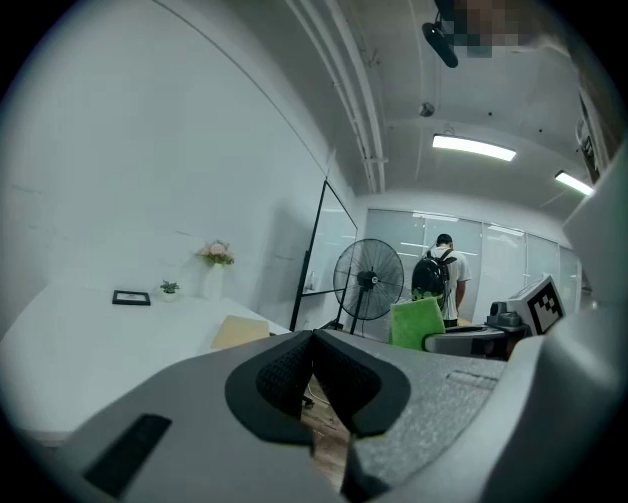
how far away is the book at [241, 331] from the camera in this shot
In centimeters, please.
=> 43.3 centimeters
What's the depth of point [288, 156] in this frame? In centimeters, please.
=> 117.8 centimeters
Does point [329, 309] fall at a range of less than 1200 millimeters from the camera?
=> no
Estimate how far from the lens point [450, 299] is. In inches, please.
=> 44.1 inches
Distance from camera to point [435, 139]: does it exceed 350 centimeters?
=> no
